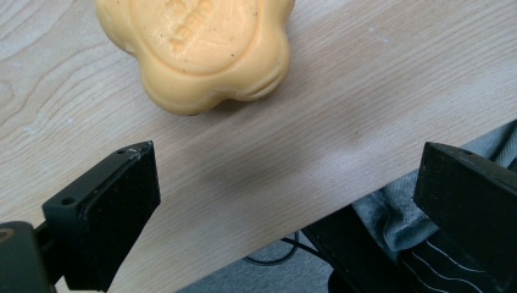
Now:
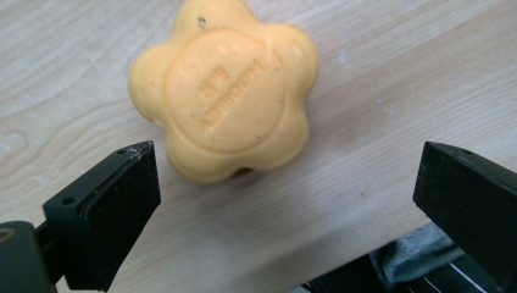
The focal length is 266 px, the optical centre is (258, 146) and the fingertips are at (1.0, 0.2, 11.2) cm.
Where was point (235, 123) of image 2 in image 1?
[207, 41]
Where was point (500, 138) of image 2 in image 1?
[508, 65]
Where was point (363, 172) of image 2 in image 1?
[357, 109]
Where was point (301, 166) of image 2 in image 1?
[291, 105]
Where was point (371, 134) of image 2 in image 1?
[363, 68]
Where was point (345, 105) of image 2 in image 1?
[335, 36]
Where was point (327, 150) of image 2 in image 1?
[317, 87]
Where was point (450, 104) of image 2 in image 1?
[451, 29]
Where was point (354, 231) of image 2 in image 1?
[349, 173]
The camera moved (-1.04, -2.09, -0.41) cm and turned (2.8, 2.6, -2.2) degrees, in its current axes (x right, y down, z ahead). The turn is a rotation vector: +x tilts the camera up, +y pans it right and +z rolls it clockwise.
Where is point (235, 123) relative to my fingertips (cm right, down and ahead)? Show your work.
Match in image 1: (207, 41)
Lens distortion: small
With the camera's turn undone = (207, 41) rotated by (-2.8, -2.6, 2.2) degrees = (199, 53)
Disparity in y = 53 - 123 = -70 px
Pixels from centre = 53 - 146 = -93 px
Depth = (focal length × move down - pixels from centre × move ahead) / disparity = (266 × (-2.09) - (-93) × (-0.41)) / (-70) = (-555.94 - 38.13) / (-70) = -594.07 / (-70) = 8.5 cm
Right of the camera = (x - centre x) × depth / focal length = (235 - 258) × 8.5 / 266 = -0.7 cm
Down from the camera = (y - centre y) × depth / focal length = (123 - 146) × 8.5 / 266 = -0.7 cm
Offset = (right, down, depth) - fingertips = (-0.7, -0.7, 8.5) - (1.0, 0.2, 11.2) = (-1.7, -0.9, -2.7) cm
Between the fingers? maybe
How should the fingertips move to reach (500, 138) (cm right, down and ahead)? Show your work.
Match in image 1: (508, 65)
Lens distortion: small
With the camera's turn undone = (508, 65) rotated by (-2.8, -2.6, 2.2) degrees = (486, 91)
Disparity in y = 91 - 138 = -47 px
Pixels from centre = 91 - 146 = -55 px
Depth = (focal length × move down - pixels from centre × move ahead) / disparity = (266 × (-2.09) - (-55) × (-0.41)) / (-47) = (-555.94 - 22.55) / (-47) = -578.49 / (-47) = 12.3 cm
Right of the camera = (x - centre x) × depth / focal length = (500 - 258) × 12.3 / 266 = 11.2 cm
Down from the camera = (y - centre y) × depth / focal length = (138 - 146) × 12.3 / 266 = -0.4 cm
Offset = (right, down, depth) - fingertips = (11.2, -0.4, 12.3) - (1.0, 0.2, 11.2) = (10.2, -0.6, 1.1) cm
Between the fingers? no
